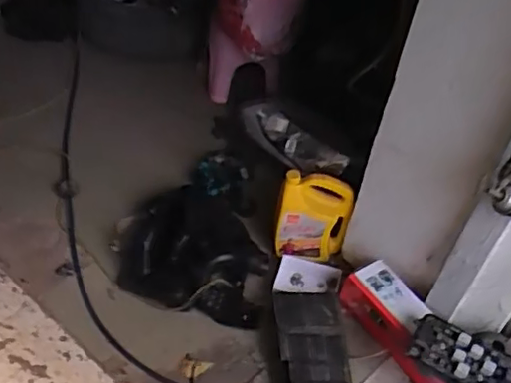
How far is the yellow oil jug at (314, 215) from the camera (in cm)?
176.1
